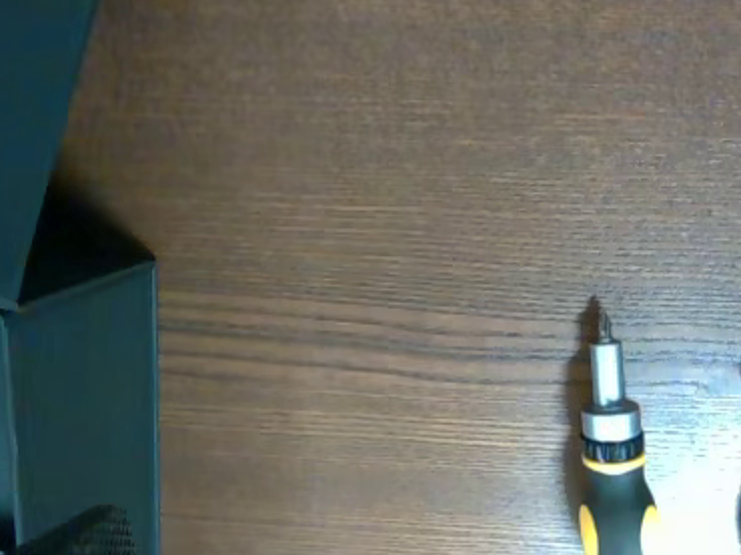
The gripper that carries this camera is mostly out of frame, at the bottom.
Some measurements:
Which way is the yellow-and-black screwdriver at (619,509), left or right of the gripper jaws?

right

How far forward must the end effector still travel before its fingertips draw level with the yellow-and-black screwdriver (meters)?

0.120

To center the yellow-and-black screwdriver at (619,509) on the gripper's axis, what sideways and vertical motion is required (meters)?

0.065 to the right; 0.101 down

